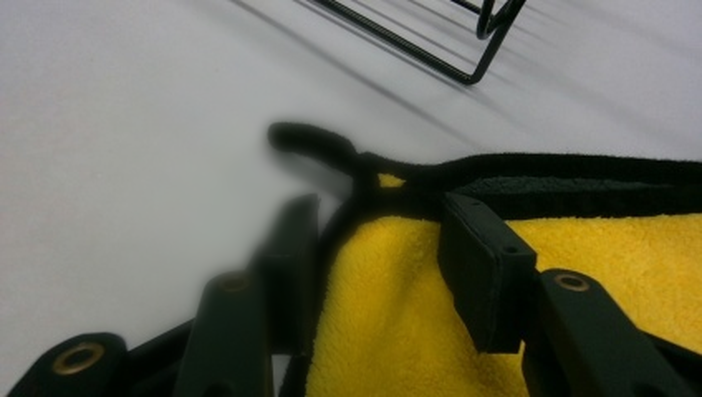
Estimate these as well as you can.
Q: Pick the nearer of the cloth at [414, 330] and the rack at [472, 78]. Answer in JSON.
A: {"value": "cloth"}
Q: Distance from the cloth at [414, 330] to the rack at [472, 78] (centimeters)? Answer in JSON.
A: {"value_cm": 11.0}
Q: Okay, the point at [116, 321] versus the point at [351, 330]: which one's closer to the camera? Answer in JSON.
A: {"value": "point at [351, 330]"}
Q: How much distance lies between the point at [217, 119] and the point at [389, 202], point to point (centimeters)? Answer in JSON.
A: {"value_cm": 8.2}
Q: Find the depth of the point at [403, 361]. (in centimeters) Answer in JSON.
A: {"value_cm": 8.4}
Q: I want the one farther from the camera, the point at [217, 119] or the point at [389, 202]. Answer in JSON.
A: {"value": "point at [217, 119]"}
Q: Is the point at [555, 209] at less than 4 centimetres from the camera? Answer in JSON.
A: {"value": false}
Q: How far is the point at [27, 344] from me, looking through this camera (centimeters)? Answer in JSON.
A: {"value_cm": 10.0}
